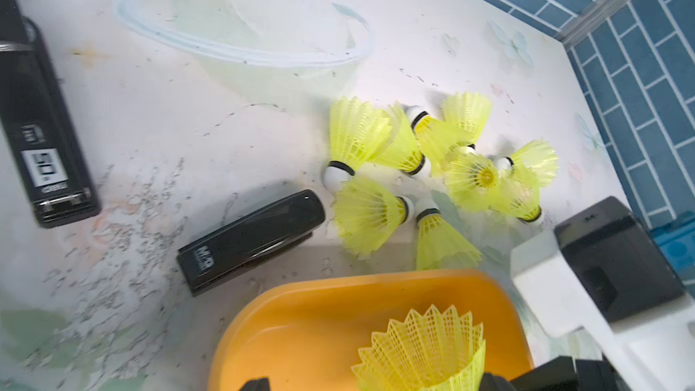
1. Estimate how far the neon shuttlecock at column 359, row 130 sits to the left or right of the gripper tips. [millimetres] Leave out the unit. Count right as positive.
-13
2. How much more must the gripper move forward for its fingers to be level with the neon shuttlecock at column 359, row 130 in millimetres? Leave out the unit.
236
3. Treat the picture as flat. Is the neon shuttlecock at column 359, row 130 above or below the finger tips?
above
